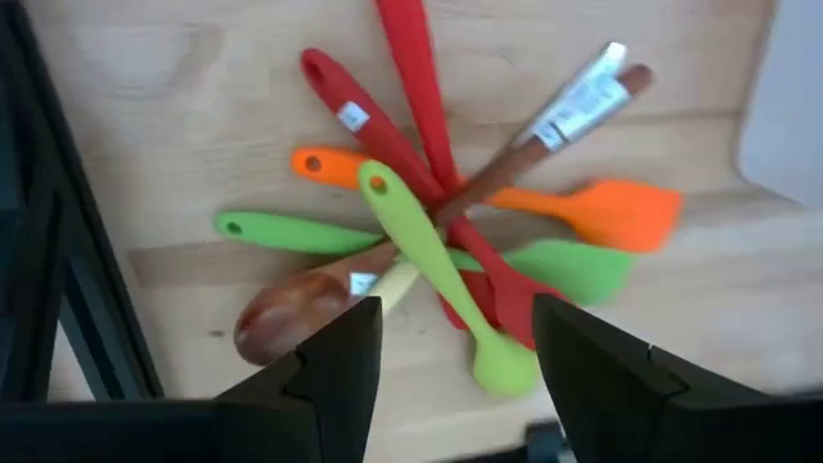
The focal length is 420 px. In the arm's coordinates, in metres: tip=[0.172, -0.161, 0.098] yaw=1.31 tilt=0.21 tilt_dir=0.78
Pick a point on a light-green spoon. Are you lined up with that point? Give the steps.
Light-green spoon: at (437, 278)
Going straight down, the gripper lands at: (408, 206)
Gap right in the picture ≈ 0.016 m
Gap up in the picture ≈ -0.042 m
Picture right, in the arm's axes = (cos(yaw), sin(yaw)) = (cos(1.31), sin(1.31)) = (0.258, 0.966)
Picture up, in the arm's axes = (-sin(yaw), cos(yaw)) = (-0.966, 0.258)
Move = gap right * picture right + gap up * picture up = 0.016 * (0.258, 0.966) + (-0.042) * (-0.966, 0.258) = (0.045, 0.005) m
Target = tip + move = (0.172, -0.161) + (0.045, 0.005) = (0.217, -0.156) m
Length of the move = sqrt(0.045^2 + 0.005^2) = 0.045 m
Lined up (within 0.02 m)? 0.045 >= 0.02, so no
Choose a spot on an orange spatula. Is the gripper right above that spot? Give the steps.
Orange spatula: at (565, 205)
Going straight down, the gripper lands at: (408, 206)
Gap right in the picture ≈ 0.090 m
Gap up in the picture ≈ -0.018 m
Picture right, in the arm's axes = (cos(yaw), sin(yaw)) = (cos(1.31), sin(1.31)) = (0.258, 0.966)
Picture up, in the arm's axes = (-sin(yaw), cos(yaw)) = (-0.966, 0.258)
Move = gap right * picture right + gap up * picture up = 0.090 * (0.258, 0.966) + (-0.018) * (-0.966, 0.258) = (0.041, 0.082) m
Target = tip + move = (0.172, -0.161) + (0.041, 0.082) = (0.213, -0.079) m
Length of the move = sqrt(0.041^2 + 0.082^2) = 0.092 m
Lined up (within 0.02 m)? 0.092 >= 0.02, so no
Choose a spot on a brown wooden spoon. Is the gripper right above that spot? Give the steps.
Brown wooden spoon: at (373, 263)
Going straight down, the gripper lands at: (408, 206)
Gap right in the picture ≈ -0.013 m
Gap up in the picture ≈ -0.042 m
Picture right, in the arm's axes = (cos(yaw), sin(yaw)) = (cos(1.31), sin(1.31)) = (0.258, 0.966)
Picture up, in the arm's axes = (-sin(yaw), cos(yaw)) = (-0.966, 0.258)
Move = gap right * picture right + gap up * picture up = -0.013 * (0.258, 0.966) + (-0.042) * (-0.966, 0.258) = (0.037, -0.023) m
Target = tip + move = (0.172, -0.161) + (0.037, -0.023) = (0.209, -0.184) m
Length of the move = sqrt(0.037^2 + (-0.023)^2) = 0.044 m
Lined up (within 0.02 m)? 0.044 >= 0.02, so no
